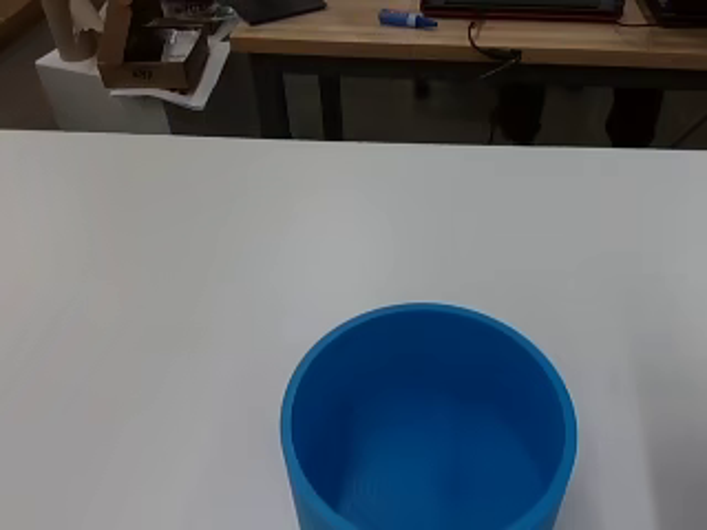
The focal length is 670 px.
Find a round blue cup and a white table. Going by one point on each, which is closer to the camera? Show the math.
Round blue cup: at (427, 420), depth ≈ 46.8 cm
White table: at (166, 277), depth ≈ 62.1 cm
Comparison: 46.8 < 62.1
Closer: round blue cup
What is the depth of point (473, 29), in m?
1.206
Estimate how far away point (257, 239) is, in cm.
65.2
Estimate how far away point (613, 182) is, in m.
0.685
